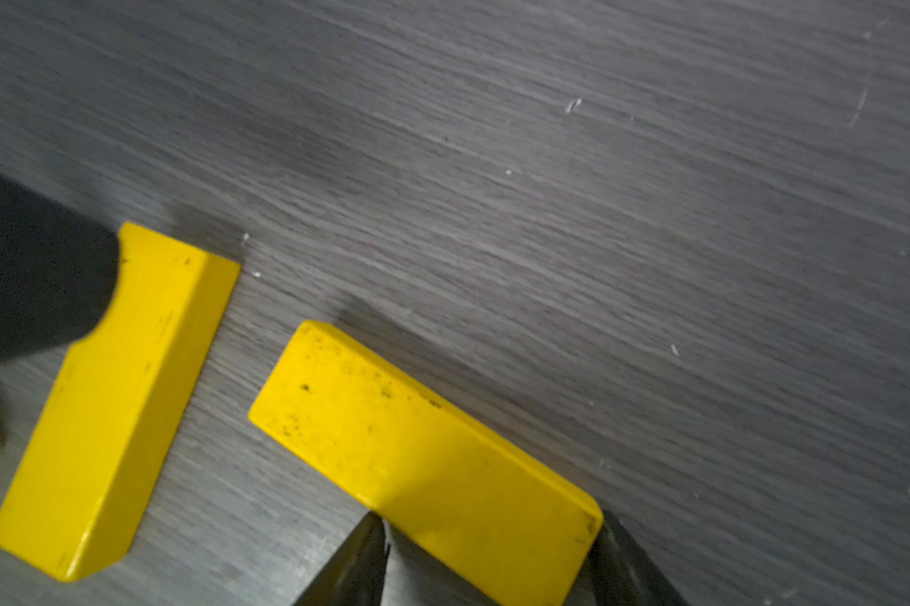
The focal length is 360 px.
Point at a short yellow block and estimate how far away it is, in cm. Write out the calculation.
Pixel: (421, 466)
Endpoints: (277, 363), (576, 573)
Size in the image = sqrt((576 - 277)^2 + (573 - 363)^2) = 365 px
Actual size ≈ 8.9 cm
Distance from the camera = focal length * actual size / size in the image = 360 * 8.9 / 365 = 8.8 cm
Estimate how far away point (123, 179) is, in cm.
12.5
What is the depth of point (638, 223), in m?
0.107
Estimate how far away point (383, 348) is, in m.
0.109
